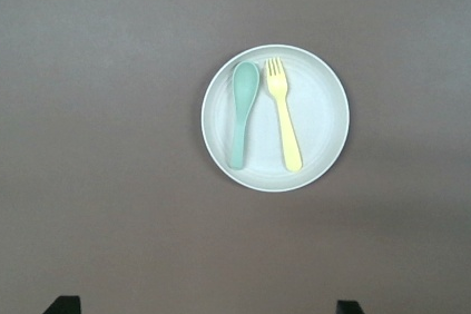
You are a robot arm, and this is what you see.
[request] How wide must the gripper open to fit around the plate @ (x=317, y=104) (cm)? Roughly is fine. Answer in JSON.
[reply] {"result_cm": 20}
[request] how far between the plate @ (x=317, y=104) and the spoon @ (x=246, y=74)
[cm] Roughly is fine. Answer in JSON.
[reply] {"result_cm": 11}
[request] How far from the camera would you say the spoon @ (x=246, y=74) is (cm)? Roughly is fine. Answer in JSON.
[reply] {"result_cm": 58}
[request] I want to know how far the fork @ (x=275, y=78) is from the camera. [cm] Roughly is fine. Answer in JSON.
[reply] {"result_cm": 59}
